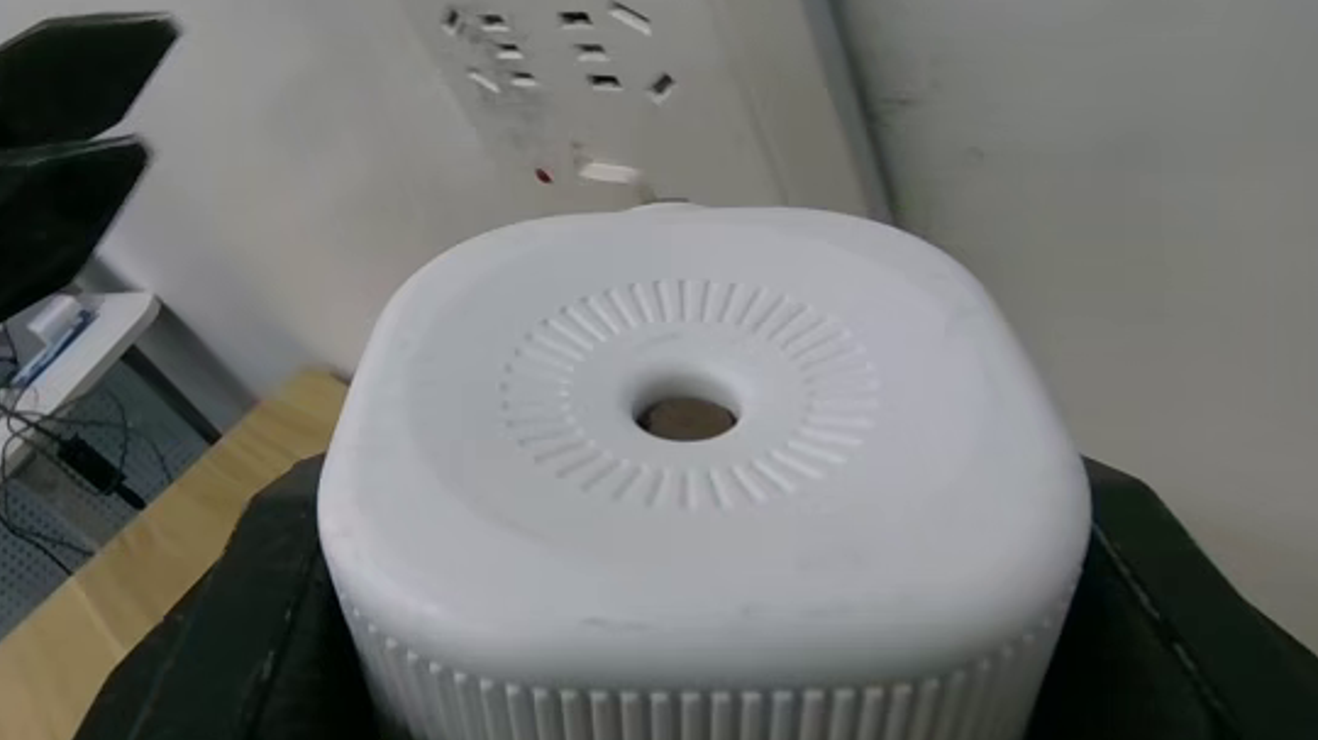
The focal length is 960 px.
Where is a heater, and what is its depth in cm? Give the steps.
Location: (706, 484)
Edges: (333, 576), (1080, 576)
Size in the image = 1080 − 333 = 747 px
True size ≈ 5.0 cm
Distance from the camera = focal length × true size / size in the image = 960 × 5.0 / 747 = 6.4 cm
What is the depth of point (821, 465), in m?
0.068
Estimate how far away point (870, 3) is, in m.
0.151
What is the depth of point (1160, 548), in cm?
7.0
